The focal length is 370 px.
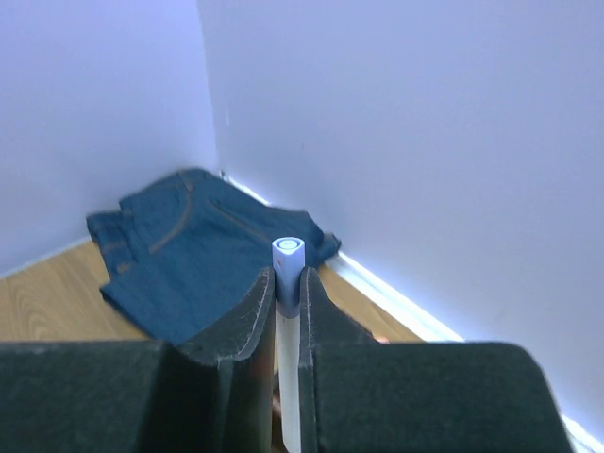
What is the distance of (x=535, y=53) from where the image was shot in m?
0.262

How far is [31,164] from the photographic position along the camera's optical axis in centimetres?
47.5

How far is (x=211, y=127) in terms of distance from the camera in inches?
25.35

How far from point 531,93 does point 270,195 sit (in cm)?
40.3

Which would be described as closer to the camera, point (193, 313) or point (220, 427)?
point (220, 427)

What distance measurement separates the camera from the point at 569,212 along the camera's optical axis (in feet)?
0.955

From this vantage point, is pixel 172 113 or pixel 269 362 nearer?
pixel 269 362

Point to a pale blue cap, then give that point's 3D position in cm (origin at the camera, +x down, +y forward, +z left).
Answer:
(288,274), at (1.7, 14.1, 0.6)

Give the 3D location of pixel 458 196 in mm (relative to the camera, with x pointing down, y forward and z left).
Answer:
(-31, 359, -149)

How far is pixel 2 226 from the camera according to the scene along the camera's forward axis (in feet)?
1.592

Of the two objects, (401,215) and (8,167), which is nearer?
(401,215)

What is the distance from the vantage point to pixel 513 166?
30.8 cm

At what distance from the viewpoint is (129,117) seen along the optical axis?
1.755ft

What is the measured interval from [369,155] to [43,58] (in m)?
0.398

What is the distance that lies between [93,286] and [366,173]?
1.204 ft

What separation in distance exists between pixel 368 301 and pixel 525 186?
0.225 m

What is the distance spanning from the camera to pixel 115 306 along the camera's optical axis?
409mm

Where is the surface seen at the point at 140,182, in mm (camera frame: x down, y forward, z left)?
(-74, 598, 266)
